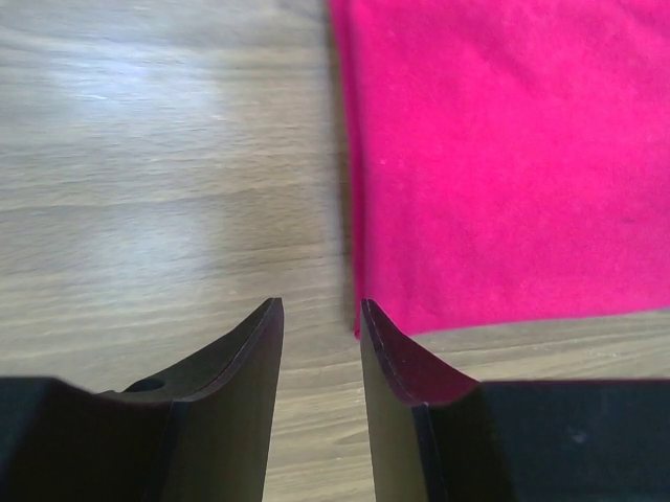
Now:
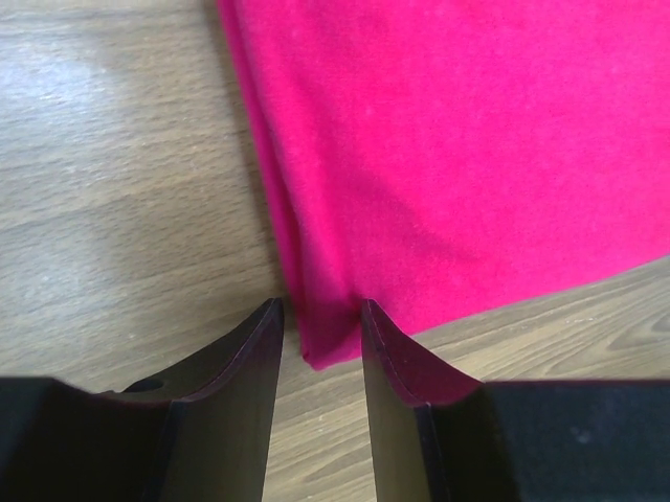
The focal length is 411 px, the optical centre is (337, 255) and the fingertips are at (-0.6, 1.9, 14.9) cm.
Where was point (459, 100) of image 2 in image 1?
[509, 149]
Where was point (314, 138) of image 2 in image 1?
[396, 164]
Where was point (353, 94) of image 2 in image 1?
[428, 135]
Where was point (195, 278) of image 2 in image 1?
[285, 257]
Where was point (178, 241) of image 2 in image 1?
[279, 226]
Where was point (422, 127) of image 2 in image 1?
[478, 166]
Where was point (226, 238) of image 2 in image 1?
[313, 230]
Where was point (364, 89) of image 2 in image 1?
[437, 132]
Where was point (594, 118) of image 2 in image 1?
[625, 176]
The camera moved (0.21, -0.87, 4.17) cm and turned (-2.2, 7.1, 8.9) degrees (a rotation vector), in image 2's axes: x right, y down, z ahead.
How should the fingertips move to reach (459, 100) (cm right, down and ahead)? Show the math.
Match in image 1: (509, 149)
Lens distortion: small
Corrected for the turn = (509, 149) rotated by (2.2, -7.1, -8.9) degrees = (435, 116)
Disparity in x = 435 - 459 = -24 px
Pixels from centre = 435 - 337 = 98 px
Depth = (focal length * move right - pixels from centre * move ahead) / disparity = (411 * 0.21 - 98 * 4.17) / (-24) = (86.31 - 408.66) / (-24) = -322.35 / (-24) = 13.4 cm
Right of the camera = (x - centre x) * depth / focal length = (459 - 337) * 13.4 / 411 = 4.0 cm
Down from the camera = (y - centre y) * depth / focal length = (100 - 255) * 13.4 / 411 = -5.1 cm
From the fingertips = (right, down, depth) - fingertips = (4.0, -5.1, 13.4) - (-0.6, 1.9, 14.9) = (4.6, -7.0, -1.5) cm
Between the fingers? no
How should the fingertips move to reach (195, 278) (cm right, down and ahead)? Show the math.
Match in image 1: (285, 257)
Lens distortion: small
Corrected for the turn = (285, 257) rotated by (2.2, -7.1, -8.9) degrees = (232, 253)
Disparity in x = 232 - 195 = 37 px
Pixels from centre = 232 - 337 = -105 px
Depth = (focal length * move right - pixels from centre * move ahead) / disparity = (411 * 0.21 - (-105) * 4.17) / 37 = (86.31 - (-437.85)) / 37 = 524.16 / 37 = 14.2 cm
Right of the camera = (x - centre x) * depth / focal length = (195 - 337) * 14.2 / 411 = -4.9 cm
Down from the camera = (y - centre y) * depth / focal length = (278 - 255) * 14.2 / 411 = 0.8 cm
From the fingertips = (right, down, depth) - fingertips = (-4.9, 0.8, 14.2) - (-0.6, 1.9, 14.9) = (-4.3, -1.1, -0.7) cm
Between the fingers? maybe
